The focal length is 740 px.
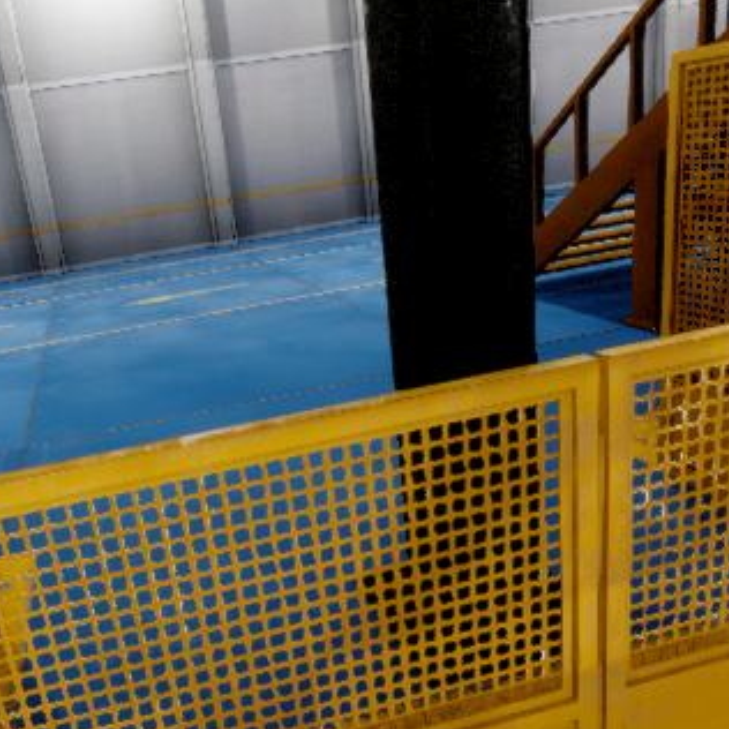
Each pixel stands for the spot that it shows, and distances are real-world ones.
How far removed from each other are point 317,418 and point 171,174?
1642cm

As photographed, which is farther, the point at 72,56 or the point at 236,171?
the point at 236,171

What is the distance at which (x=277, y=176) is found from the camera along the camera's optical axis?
1774 centimetres

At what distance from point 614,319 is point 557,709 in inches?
244

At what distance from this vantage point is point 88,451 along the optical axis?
5.57 meters

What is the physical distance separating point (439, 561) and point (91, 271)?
48.2ft

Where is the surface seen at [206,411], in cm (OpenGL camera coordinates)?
(-140, -41, -624)

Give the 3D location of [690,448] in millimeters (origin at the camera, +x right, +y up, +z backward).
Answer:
(1756, -477, -4527)

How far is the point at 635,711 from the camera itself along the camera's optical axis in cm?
228

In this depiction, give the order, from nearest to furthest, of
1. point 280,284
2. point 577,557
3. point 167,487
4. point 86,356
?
1. point 577,557
2. point 167,487
3. point 86,356
4. point 280,284

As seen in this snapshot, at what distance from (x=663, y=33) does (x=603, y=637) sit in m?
21.3

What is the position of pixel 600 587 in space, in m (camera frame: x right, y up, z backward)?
(0.61, -0.60, -2.12)

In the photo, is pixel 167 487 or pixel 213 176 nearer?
pixel 167 487

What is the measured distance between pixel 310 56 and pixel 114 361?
38.5 feet

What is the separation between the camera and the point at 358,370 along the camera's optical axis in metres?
7.01

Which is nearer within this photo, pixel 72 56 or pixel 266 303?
pixel 266 303

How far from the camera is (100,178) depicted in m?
16.2

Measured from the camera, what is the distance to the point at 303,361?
7.47 metres

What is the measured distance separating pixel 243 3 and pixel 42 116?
16.9 feet

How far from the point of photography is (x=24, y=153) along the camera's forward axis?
601 inches

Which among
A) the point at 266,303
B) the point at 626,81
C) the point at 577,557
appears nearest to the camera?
the point at 577,557

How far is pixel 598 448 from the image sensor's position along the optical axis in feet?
6.50

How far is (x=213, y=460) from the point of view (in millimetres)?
1593
